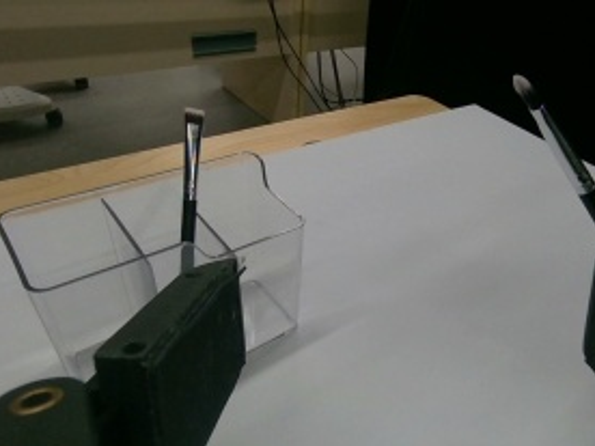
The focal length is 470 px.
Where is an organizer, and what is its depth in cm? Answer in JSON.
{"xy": [98, 251], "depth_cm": 23.9}
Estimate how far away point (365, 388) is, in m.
0.28
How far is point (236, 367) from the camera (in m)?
0.09
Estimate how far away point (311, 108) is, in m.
1.85
